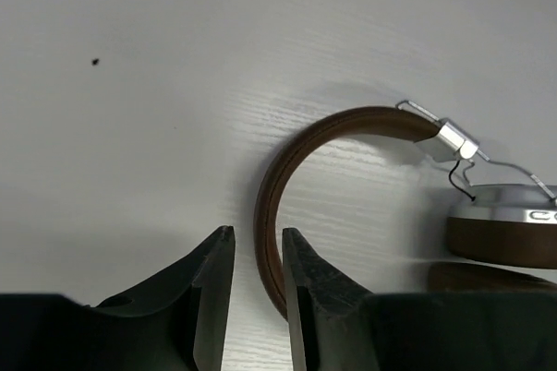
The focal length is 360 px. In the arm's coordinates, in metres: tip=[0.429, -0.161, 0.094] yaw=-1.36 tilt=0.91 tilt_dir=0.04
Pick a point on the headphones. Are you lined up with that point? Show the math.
Headphones: at (509, 225)
Where the gripper would land, going straight down: (235, 221)
Gap right in the picture ≈ 0.141 m
Gap up in the picture ≈ -0.001 m
Picture right, in the arm's axes = (cos(yaw), sin(yaw)) = (cos(-1.36), sin(-1.36)) = (0.209, -0.978)
Picture up, in the arm's axes = (-sin(yaw), cos(yaw)) = (0.978, 0.209)
Move = gap right × picture right + gap up × picture up = 0.141 × (0.209, -0.978) + (-0.001) × (0.978, 0.209) = (0.028, -0.138) m
New position = tip + move = (0.429, -0.161) + (0.028, -0.138) = (0.457, -0.299) m
Length of the move = √(0.028² + (-0.138)²) = 0.141 m
Lined up (within 0.02 m)? 0.141 ≥ 0.02, so no
